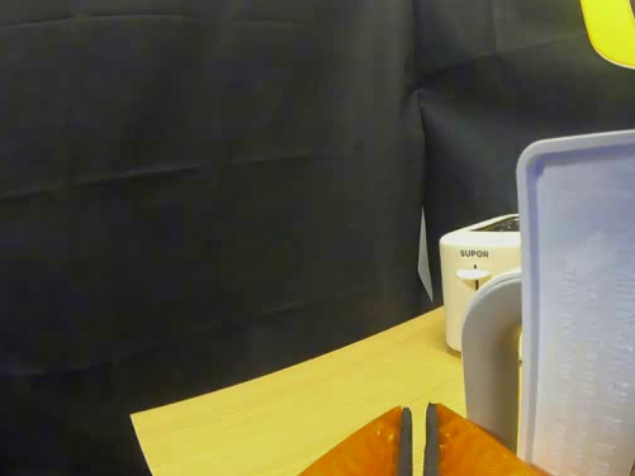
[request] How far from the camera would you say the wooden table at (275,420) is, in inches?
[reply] Its depth is about 12.3 inches.
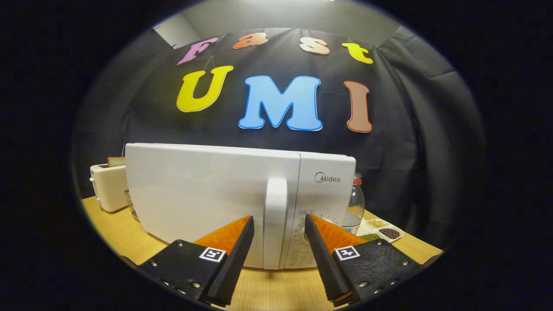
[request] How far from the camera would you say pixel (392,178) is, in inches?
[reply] Its depth is about 19.5 inches.
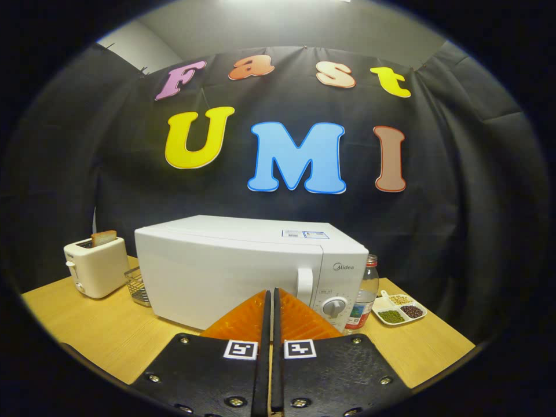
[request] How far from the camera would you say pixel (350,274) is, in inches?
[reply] Its depth is about 9.4 inches.
